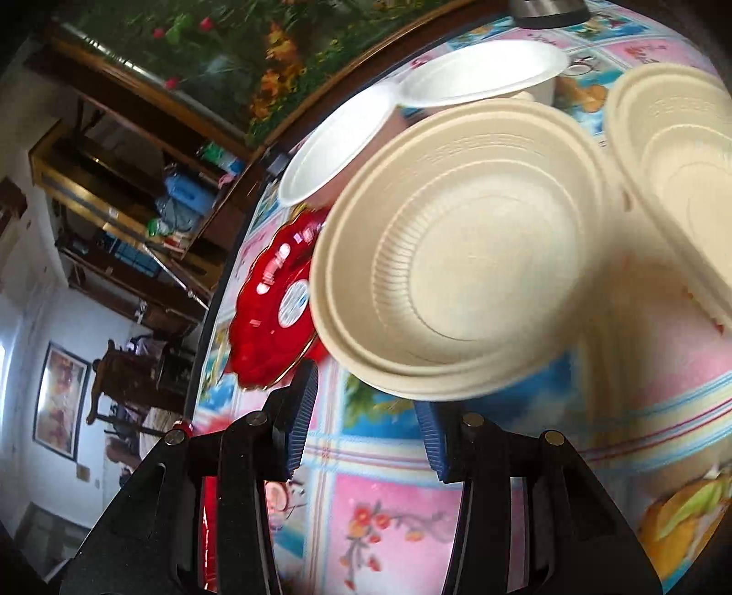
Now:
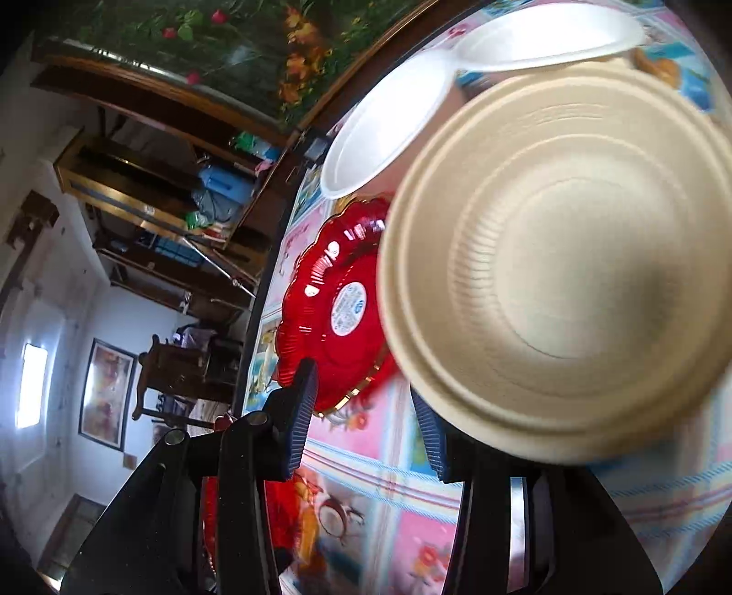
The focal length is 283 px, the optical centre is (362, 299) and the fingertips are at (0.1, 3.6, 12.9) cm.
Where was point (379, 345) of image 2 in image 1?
[315, 331]
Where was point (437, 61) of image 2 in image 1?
[384, 94]
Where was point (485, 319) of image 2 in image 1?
[400, 310]
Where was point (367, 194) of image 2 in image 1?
[316, 204]
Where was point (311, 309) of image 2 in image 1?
[262, 305]
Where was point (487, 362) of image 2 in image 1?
[400, 344]
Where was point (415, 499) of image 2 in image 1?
[348, 462]
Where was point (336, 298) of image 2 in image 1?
[284, 295]
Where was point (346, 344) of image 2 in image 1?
[289, 333]
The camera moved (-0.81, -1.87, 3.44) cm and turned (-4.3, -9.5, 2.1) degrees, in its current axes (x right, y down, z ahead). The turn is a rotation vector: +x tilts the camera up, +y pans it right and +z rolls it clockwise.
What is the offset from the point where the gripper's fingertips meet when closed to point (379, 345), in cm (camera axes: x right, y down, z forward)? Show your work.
In image 1: (315, 331)
Lens distortion: small
With the camera's turn undone = (315, 331) rotated by (4.3, 9.5, -2.1) degrees = (363, 310)
Disparity in y = 310 − 345 = -35 px
Pixels from centre = 310 − 299 = 11 px
Depth = (focal length × move down − pixels from centre × move ahead) / disparity = (283 × (-1.87) − 11 × 3.44) / (-35) = (-529.21 − 37.84) / (-35) = -567.05 / (-35) = 16.2 cm
Right of the camera = (x − centre x) × depth / focal length = (379 − 362) × 16.2 / 283 = 1.0 cm
Down from the camera = (y − centre y) × depth / focal length = (345 − 299) × 16.2 / 283 = 2.6 cm
From the fingertips = (right, down, depth) − fingertips = (1.0, 2.6, 16.2) − (0.1, 3.6, 12.9) = (0.9, -1.0, 3.3) cm
Between the fingers? no
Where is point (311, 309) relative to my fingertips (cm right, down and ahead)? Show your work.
In image 1: (262, 305)
Lens distortion: small
With the camera's turn undone = (262, 305) rotated by (4.3, 9.5, -2.1) degrees = (312, 287)
Disparity in y = 287 − 309 = -22 px
Pixels from centre = 287 − 299 = -12 px
Depth = (focal length × move down − pixels from centre × move ahead) / disparity = (283 × (-1.87) − (-12) × 3.44) / (-22) = (-529.21 − (-41.28)) / (-22) = -487.93 / (-22) = 22.2 cm
Right of the camera = (x − centre x) × depth / focal length = (311 − 362) × 22.2 / 283 = -4.0 cm
Down from the camera = (y − centre y) × depth / focal length = (309 − 299) × 22.2 / 283 = 0.8 cm
From the fingertips = (right, down, depth) − fingertips = (-4.0, 0.8, 22.2) − (0.1, 3.6, 12.9) = (-4.1, -2.8, 9.3) cm
Between the fingers? no
